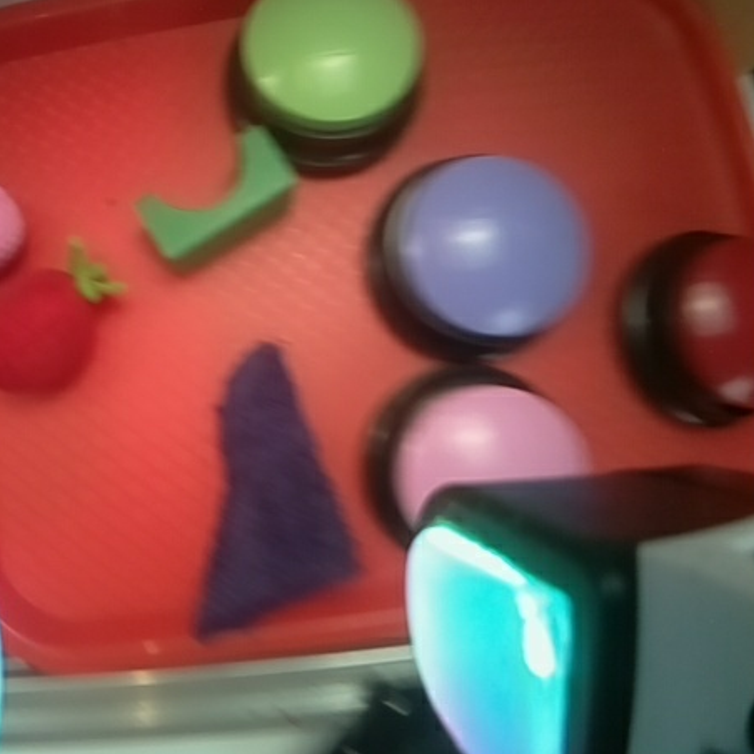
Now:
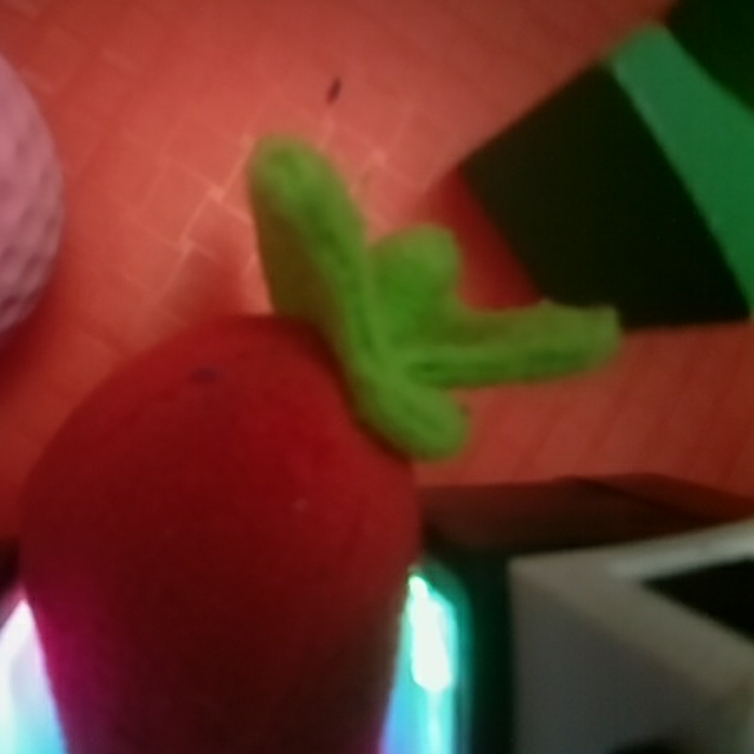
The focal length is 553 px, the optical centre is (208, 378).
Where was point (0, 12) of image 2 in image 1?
[22, 175]
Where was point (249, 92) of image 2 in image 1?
[90, 202]
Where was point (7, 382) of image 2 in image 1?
[12, 282]
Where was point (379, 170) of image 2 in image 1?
[126, 226]
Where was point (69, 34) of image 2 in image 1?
[41, 183]
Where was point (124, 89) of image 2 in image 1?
[54, 200]
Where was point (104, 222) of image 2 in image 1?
[44, 238]
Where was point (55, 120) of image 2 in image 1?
[34, 208]
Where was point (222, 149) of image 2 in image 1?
[80, 218]
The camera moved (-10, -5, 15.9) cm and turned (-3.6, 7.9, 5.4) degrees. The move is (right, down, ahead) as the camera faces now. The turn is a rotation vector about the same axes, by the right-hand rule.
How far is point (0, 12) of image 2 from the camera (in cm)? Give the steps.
In image 1: (22, 175)
Lens distortion: too large to triangulate
Estimated depth ≈ 7.2 cm
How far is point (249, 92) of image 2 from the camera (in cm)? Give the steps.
In image 1: (90, 202)
Lens distortion: small
Corrected for the turn = (90, 202) rotated by (3.6, -7.9, -5.4) degrees = (-15, 171)
Disparity in x = -15 - 249 = -264 px
Pixels from centre = -15 - 208 = -223 px
Depth = (focal length · move right - pixels from centre · move ahead) / disparity = (553 · (-10) - (-223) · 15.9) / (-264) = (-5530 - (-3545.7)) / (-264) = -1984.3 / (-264) = 7.5 cm
